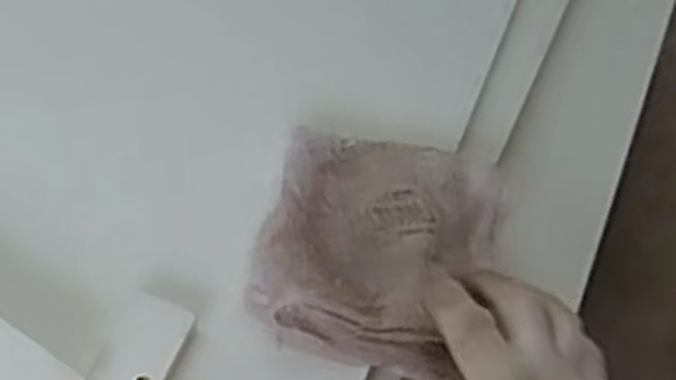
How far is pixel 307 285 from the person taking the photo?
563 millimetres

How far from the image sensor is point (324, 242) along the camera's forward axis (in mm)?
596

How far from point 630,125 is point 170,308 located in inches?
16.56

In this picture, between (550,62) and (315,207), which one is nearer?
(315,207)

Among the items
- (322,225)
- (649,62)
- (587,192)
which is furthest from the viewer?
(649,62)

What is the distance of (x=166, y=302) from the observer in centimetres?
55.3

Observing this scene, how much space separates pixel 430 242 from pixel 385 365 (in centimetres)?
8.1

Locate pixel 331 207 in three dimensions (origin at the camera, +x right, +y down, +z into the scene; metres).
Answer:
(-0.005, 0.011, 0.611)

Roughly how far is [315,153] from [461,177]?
3.86 inches

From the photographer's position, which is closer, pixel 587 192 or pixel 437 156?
pixel 437 156

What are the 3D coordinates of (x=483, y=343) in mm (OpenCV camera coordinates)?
(73, 78, 512)

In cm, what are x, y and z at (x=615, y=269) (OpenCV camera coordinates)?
(23.1, 6.6, 85.8)

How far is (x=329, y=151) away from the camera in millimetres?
626

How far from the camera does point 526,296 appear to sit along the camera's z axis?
0.531m

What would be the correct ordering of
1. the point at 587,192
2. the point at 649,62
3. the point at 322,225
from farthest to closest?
1. the point at 649,62
2. the point at 587,192
3. the point at 322,225

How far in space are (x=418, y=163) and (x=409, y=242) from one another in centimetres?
5.9

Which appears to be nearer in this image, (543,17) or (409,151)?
(409,151)

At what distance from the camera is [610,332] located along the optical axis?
0.837 meters

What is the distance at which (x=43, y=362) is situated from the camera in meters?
0.511

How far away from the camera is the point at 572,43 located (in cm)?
80.2

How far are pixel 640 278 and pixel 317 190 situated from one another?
360 mm

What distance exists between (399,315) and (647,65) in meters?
0.372

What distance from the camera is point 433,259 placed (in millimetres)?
606
